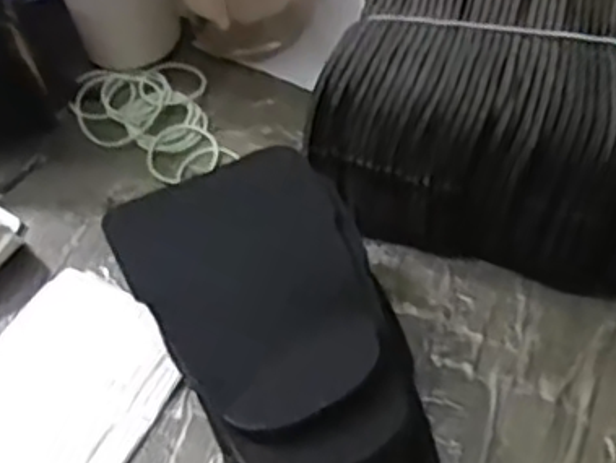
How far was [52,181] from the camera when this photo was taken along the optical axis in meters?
0.54

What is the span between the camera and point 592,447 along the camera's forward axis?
1.393ft

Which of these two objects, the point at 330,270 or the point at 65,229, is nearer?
the point at 330,270

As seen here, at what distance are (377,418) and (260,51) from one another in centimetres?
29.6

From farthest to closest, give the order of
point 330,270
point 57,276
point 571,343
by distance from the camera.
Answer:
point 57,276
point 571,343
point 330,270

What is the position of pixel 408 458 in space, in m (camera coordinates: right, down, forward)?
(0.044, 0.099, 0.390)

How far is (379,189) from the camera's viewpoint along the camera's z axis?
477 millimetres

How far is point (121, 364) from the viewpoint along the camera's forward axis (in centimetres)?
46.8

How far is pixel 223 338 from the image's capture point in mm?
397

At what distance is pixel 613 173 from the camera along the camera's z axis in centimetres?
40.1

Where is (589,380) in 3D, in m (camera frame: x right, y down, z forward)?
(0.140, 0.075, 0.444)

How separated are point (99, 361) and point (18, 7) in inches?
9.80

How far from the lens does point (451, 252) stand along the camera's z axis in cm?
49.4

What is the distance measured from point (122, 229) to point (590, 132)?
21.9 cm

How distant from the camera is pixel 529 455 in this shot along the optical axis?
426 mm

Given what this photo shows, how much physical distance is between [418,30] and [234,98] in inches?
6.13

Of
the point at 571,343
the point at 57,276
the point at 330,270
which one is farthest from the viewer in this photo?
the point at 57,276

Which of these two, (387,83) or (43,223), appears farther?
(43,223)

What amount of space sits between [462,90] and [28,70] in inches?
10.67

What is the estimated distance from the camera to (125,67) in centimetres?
59.8

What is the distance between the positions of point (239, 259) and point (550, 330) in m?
0.17

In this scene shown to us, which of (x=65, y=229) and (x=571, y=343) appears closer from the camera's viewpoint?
(x=571, y=343)

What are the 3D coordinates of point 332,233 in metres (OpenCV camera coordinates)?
(0.012, 0.001, 0.419)
